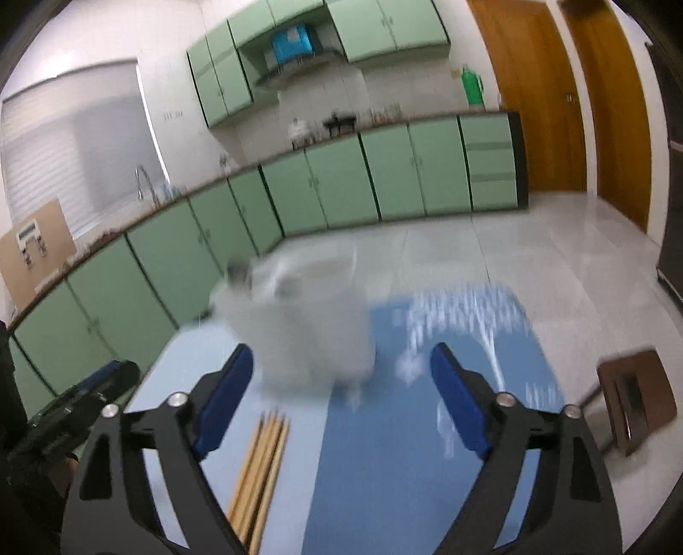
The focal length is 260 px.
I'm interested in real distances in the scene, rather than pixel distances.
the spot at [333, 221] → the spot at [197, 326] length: 187.5 cm
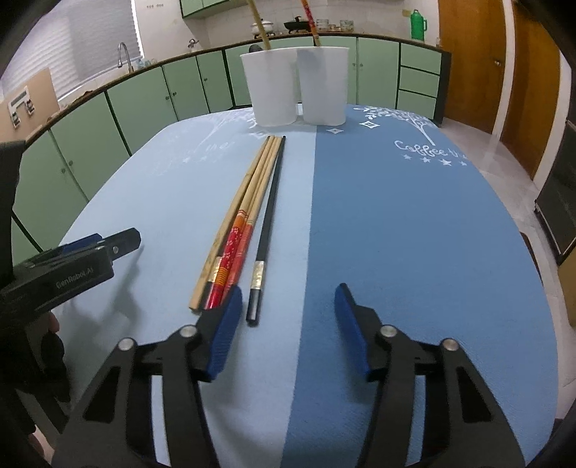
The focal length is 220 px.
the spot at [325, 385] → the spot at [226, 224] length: 13.5 cm
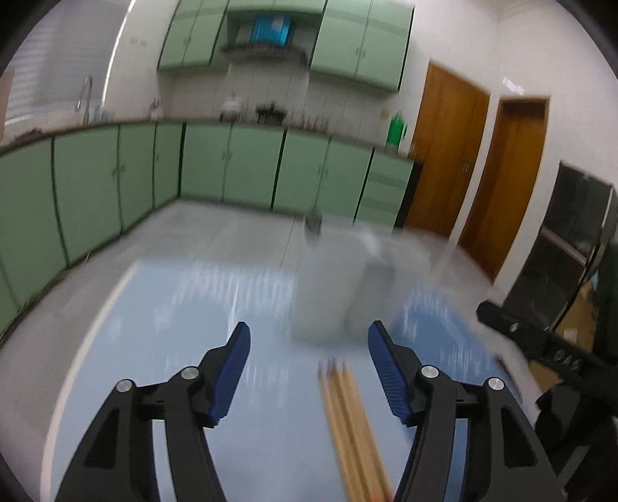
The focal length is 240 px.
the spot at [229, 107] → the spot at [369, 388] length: 236.5 cm
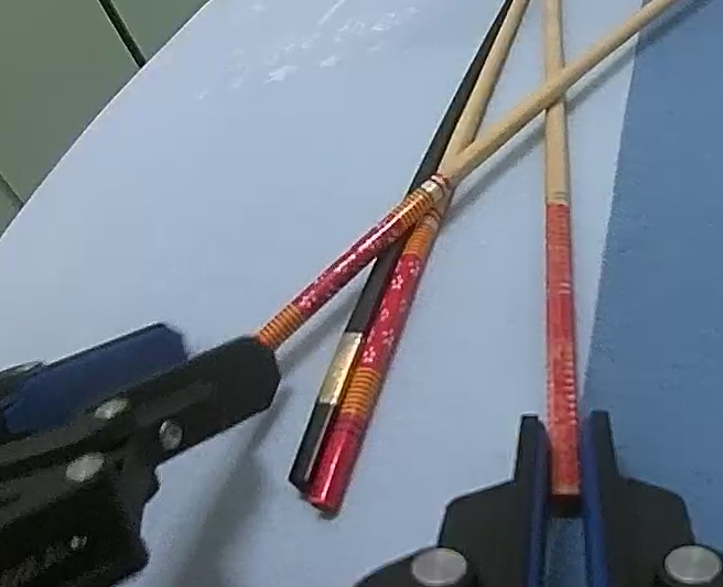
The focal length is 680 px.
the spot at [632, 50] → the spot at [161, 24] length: 153.1 cm
